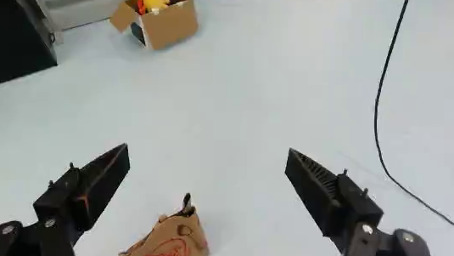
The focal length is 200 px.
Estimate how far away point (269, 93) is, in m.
1.367
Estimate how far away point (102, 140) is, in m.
1.134
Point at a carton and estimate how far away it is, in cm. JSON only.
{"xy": [174, 24], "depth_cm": 159.7}
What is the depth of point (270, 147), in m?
1.115
